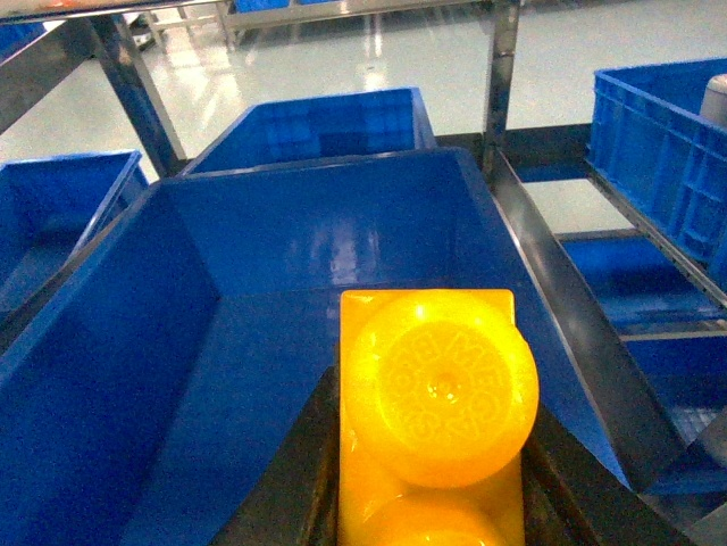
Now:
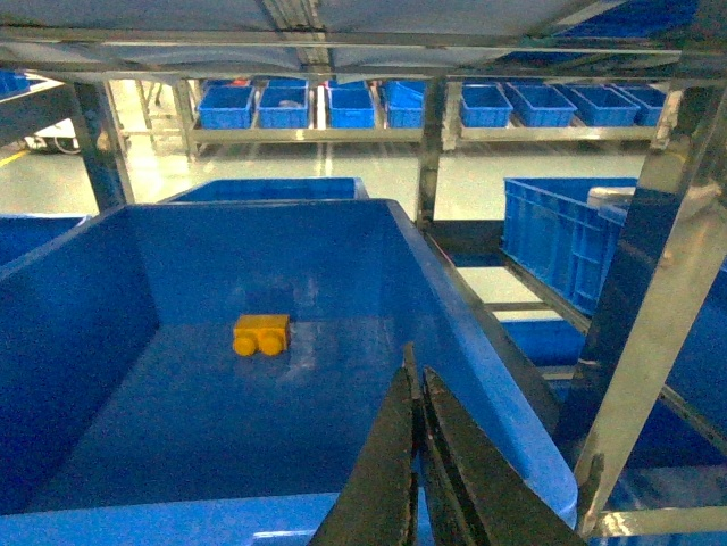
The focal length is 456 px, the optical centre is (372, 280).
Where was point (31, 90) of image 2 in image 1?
[46, 30]
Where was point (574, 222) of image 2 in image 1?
[691, 145]
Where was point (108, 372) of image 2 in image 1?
[177, 366]
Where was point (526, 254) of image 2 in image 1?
[619, 170]
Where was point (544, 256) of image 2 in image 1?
[643, 177]
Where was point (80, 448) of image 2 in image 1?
[163, 453]
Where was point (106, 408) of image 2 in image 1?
[181, 404]
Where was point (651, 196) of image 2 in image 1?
out of view
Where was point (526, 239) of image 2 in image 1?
[620, 152]
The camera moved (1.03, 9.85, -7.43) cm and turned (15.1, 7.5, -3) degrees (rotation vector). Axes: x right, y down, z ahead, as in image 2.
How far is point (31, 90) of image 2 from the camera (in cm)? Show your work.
In image 1: (46, 30)
Lens distortion: small
With the camera's turn undone = (46, 30) rotated by (-15.1, -7.5, 3) degrees = (1, 135)
Parallax in y = 135 - 90 = 45 px
Pixels from centre = 135 - 280 = -145 px
Depth = (focal length × move down - pixels from centre × move ahead) / parallax = (456 × 9.85 - (-145) × (-7.43)) / 45 = (4491.6 - 1077.35) / 45 = 3414.25 / 45 = 75.9 cm
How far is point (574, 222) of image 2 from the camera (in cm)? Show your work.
In image 1: (691, 145)
Lens distortion: small
With the camera's turn undone = (691, 145) rotated by (-15.1, -7.5, 3) degrees = (603, 288)
Parallax in y = 288 - 222 = 66 px
Pixels from centre = 288 - 280 = 8 px
Depth = (focal length × move down - pixels from centre × move ahead) / parallax = (456 × 9.85 - 8 × (-7.43)) / 66 = (4491.6 - (-59.44)) / 66 = 4551.04 / 66 = 69.0 cm
